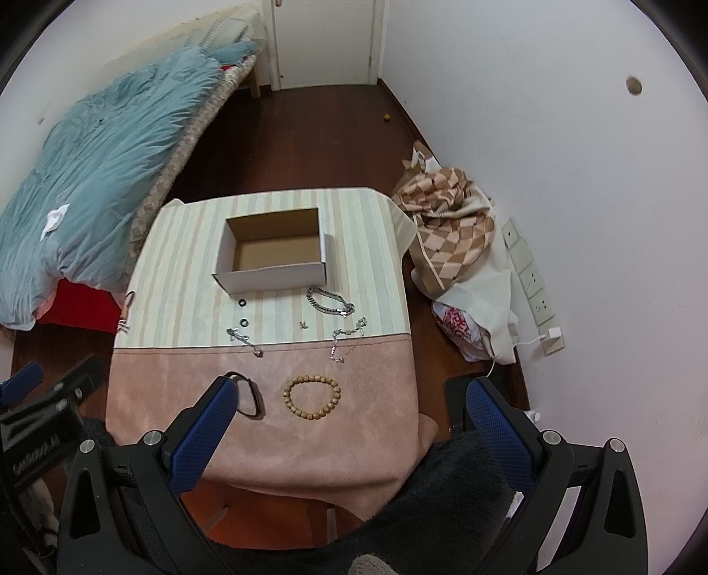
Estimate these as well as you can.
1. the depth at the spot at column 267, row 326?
About 42.7 cm from the camera.
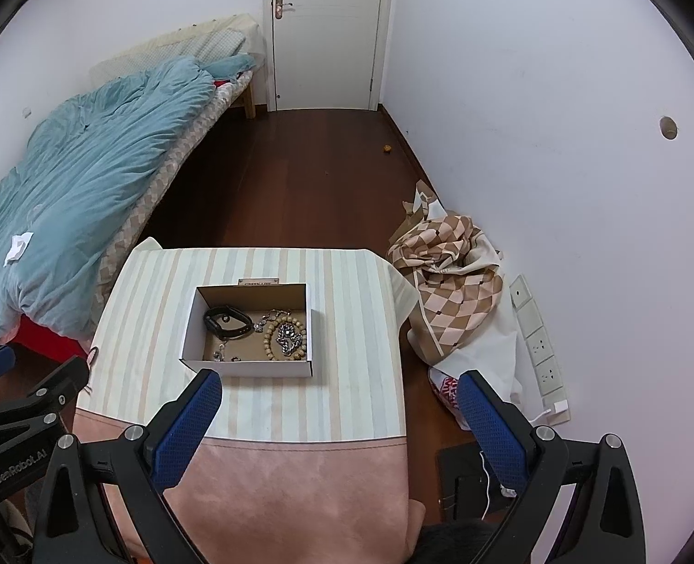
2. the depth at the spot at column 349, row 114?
About 205.7 cm from the camera.
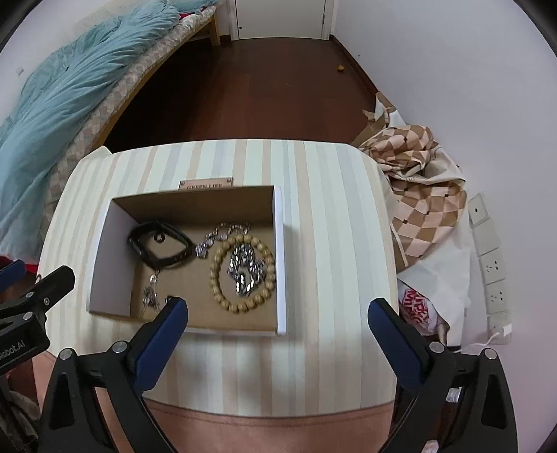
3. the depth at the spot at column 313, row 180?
About 27.5 cm from the camera.
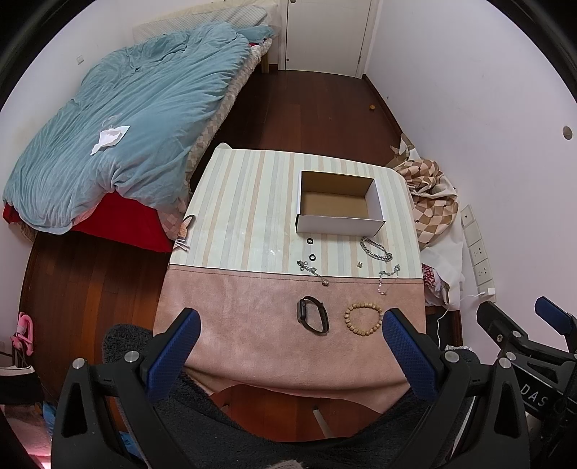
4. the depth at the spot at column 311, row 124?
About 137.4 cm from the camera.
